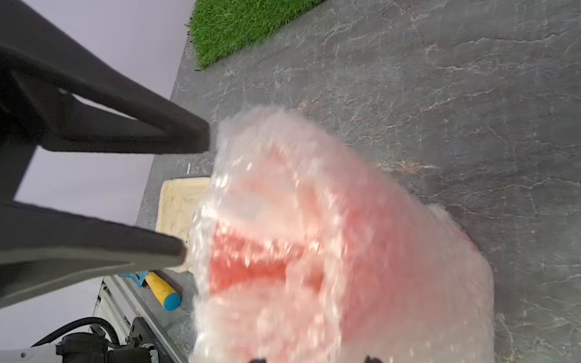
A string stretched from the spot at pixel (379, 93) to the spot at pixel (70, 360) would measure 45 cm.
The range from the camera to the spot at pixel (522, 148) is 24 cm.
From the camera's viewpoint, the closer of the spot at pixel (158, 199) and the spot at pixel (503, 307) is the spot at pixel (503, 307).
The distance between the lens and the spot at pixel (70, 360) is 43 cm.
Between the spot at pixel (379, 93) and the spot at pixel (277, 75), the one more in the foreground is the spot at pixel (379, 93).
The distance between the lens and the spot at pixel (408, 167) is 30 cm.
